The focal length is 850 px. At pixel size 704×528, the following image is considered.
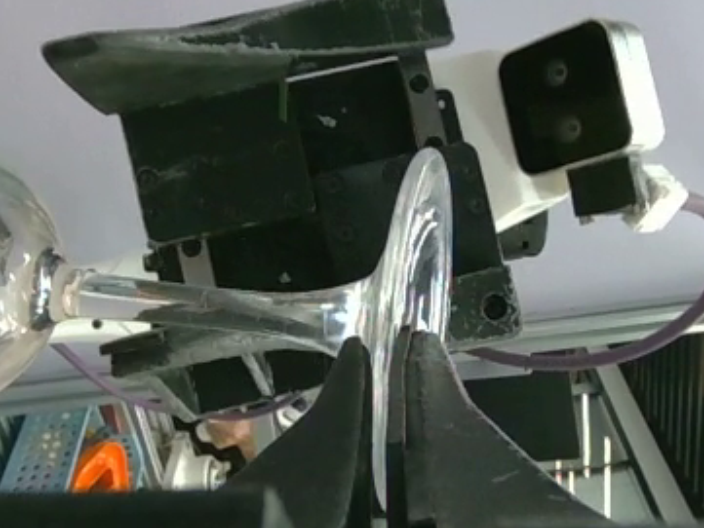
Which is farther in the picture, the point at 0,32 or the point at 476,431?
the point at 0,32

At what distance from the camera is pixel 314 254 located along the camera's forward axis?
255mm

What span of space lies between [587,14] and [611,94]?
1.783 feet

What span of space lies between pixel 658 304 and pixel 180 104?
29.34 inches

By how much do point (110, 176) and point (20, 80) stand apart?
0.117m

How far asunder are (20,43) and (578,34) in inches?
25.41

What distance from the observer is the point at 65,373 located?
917 mm

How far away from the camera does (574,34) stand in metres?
0.255

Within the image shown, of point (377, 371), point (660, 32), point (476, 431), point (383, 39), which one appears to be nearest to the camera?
point (476, 431)

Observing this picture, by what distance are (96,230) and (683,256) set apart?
59.7cm

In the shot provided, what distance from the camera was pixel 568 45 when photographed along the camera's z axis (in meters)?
0.257

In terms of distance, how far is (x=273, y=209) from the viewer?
247 mm

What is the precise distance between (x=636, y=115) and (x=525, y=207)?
0.046m

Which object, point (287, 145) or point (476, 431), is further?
point (287, 145)

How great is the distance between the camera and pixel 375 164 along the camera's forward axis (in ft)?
0.836

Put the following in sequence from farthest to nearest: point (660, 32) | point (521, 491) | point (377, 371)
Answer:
1. point (660, 32)
2. point (377, 371)
3. point (521, 491)

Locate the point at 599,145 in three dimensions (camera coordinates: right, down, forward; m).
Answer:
(0.076, -0.037, 0.254)

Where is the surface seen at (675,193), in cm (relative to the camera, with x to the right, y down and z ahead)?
(10.4, -2.3, 26.4)

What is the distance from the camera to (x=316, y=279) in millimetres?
256

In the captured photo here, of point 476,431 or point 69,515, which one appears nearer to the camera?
point 69,515

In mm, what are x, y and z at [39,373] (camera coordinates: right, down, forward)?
(-331, 116, 919)

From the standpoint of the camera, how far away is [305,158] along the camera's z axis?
259 mm

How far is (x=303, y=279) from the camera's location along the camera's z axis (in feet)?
0.850
